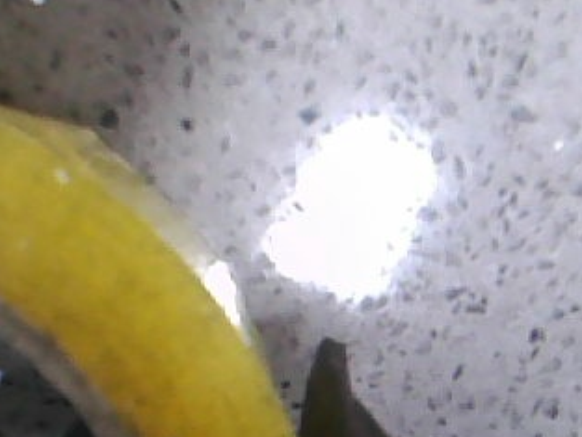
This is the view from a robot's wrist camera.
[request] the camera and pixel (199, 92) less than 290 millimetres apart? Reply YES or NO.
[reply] YES
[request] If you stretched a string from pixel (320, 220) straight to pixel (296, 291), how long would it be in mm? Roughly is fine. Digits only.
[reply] 11
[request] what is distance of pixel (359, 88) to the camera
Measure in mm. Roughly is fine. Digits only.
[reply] 138
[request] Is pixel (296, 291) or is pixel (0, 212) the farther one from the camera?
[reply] pixel (296, 291)
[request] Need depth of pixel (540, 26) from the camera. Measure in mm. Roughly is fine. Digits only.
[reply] 140
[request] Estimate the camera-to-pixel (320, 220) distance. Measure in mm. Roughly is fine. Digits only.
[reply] 139
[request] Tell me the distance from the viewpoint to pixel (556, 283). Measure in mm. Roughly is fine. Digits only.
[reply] 144
